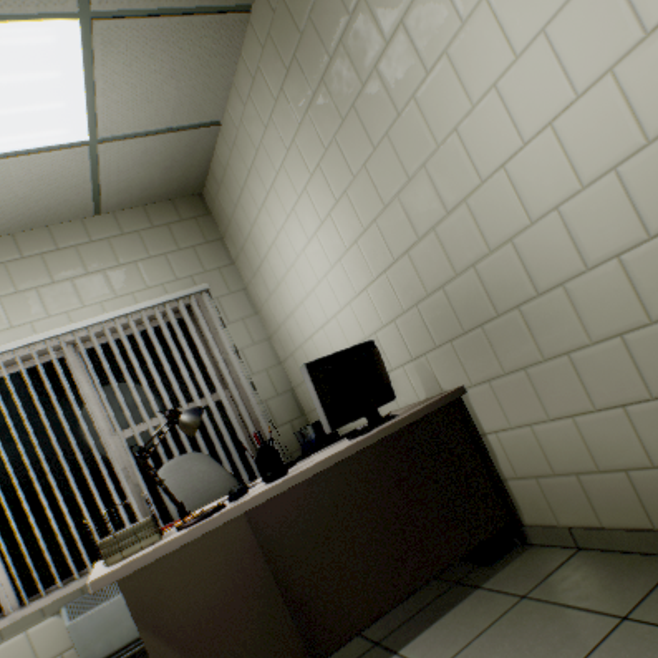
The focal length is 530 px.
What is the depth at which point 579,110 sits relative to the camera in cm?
168

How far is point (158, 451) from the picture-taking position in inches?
168

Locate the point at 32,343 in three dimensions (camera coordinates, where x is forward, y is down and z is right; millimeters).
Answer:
(3989, 124, -2122)

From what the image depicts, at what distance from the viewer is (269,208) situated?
152 inches

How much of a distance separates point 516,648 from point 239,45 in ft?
11.5

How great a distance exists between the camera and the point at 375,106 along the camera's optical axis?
8.30 ft

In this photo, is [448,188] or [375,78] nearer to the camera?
[448,188]

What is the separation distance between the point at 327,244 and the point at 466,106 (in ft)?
4.64

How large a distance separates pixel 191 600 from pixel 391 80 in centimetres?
229

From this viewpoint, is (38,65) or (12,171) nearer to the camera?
(38,65)

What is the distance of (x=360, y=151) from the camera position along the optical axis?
2738 mm

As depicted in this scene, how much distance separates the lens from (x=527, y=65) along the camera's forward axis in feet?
5.88

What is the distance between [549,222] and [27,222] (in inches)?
151

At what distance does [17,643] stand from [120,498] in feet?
3.52

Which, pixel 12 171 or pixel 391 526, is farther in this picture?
pixel 12 171

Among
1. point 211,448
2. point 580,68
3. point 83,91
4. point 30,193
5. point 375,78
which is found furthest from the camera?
point 211,448

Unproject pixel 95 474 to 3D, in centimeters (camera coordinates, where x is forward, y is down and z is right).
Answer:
(410, 112, -176)

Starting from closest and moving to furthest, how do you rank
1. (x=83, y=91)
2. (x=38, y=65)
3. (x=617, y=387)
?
1. (x=617, y=387)
2. (x=38, y=65)
3. (x=83, y=91)

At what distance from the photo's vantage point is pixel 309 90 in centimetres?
295

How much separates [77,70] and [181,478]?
2.44m

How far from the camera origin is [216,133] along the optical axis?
164 inches

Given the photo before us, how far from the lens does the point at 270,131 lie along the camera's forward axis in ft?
11.4

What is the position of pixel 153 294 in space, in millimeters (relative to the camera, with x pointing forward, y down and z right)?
(4511, -270, -1427)
